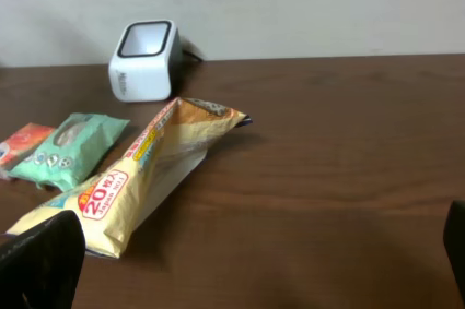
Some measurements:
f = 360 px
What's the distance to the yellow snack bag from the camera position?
24.8 centimeters.
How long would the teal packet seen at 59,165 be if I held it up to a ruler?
10.2 centimeters.
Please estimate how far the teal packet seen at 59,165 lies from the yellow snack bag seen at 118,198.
14.8 centimeters.
